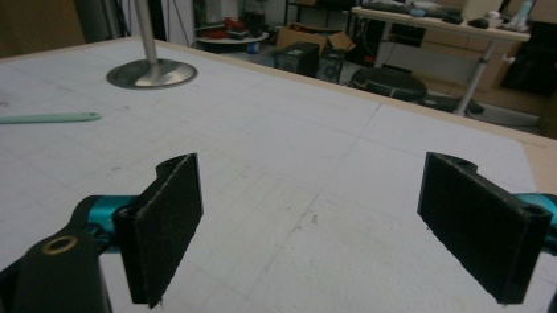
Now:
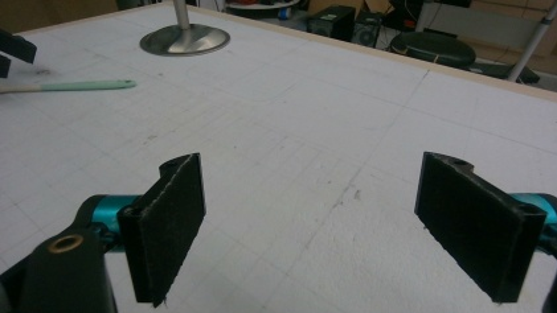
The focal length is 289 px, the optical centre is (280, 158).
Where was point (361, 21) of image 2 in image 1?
[325, 57]
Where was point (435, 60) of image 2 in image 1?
[392, 93]
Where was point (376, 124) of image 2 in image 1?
[333, 153]
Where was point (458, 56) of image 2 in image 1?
[412, 89]
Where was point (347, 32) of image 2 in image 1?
[312, 66]
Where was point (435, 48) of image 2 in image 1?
[392, 82]
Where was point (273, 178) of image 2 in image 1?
[235, 206]
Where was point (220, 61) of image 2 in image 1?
[187, 94]
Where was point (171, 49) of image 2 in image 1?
[138, 82]
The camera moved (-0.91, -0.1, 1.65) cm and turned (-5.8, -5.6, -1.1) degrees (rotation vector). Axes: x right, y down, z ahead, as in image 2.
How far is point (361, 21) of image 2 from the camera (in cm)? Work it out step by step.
Same point in image 1: (325, 57)
Lens distortion: small
Corrected for the turn = (325, 57) rotated by (5.8, 5.6, 1.1) degrees = (359, 21)
Shift in x = 359 - 361 = -2 px, too small to triangulate
Estimated depth ≈ 172.1 cm
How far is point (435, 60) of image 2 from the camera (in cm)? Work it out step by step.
Same point in image 1: (392, 93)
Lens distortion: small
Corrected for the turn = (392, 93) rotated by (5.8, 5.6, 1.1) degrees = (431, 60)
Shift in x = 431 - 435 = -4 px, too small to triangulate
Estimated depth ≈ 104.3 cm
